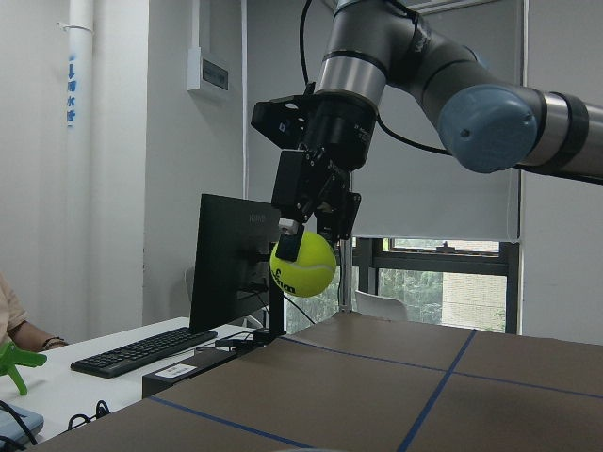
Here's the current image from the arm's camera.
Estimate the distance that separates the spot at pixel x=112, y=392 and the spot at pixel x=114, y=212.
A. 0.76 metres
B. 1.49 metres
Answer:
B.
When you look at this photo, can you tell me which of the two, the spot at pixel x=214, y=355 or the spot at pixel x=113, y=298, is positioned farther away from the camera that took it?
A. the spot at pixel x=214, y=355
B. the spot at pixel x=113, y=298
Answer:
B.
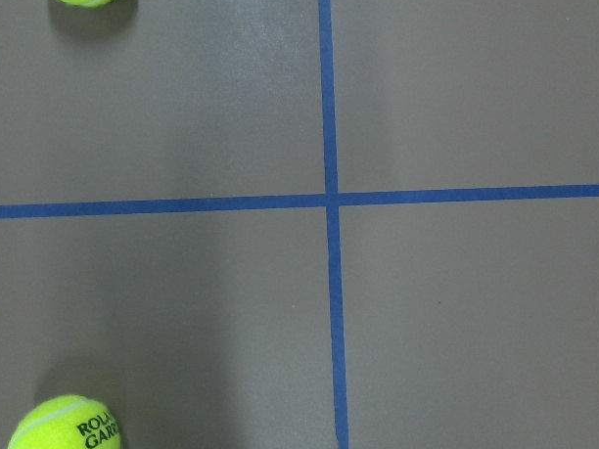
Estimate the distance that separates the spot at pixel x=277, y=397 and the spot at pixel x=237, y=192.
A. 0.16 metres
B. 0.30 metres
Answer:
A.
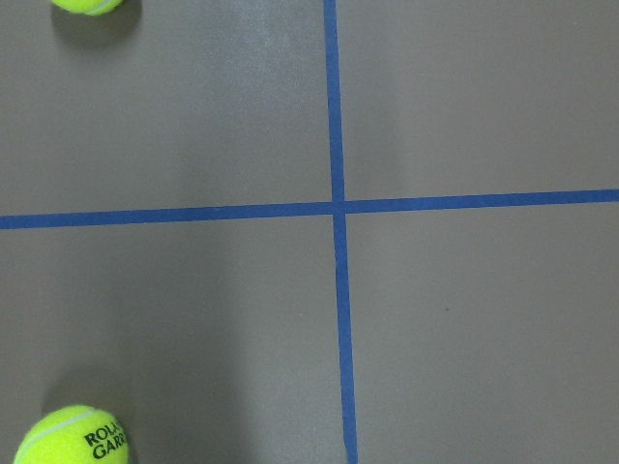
Estimate the distance that separates the spot at pixel x=162, y=94 and the spot at pixel x=333, y=286.
A. 0.20 metres
B. 0.13 metres
Answer:
A.
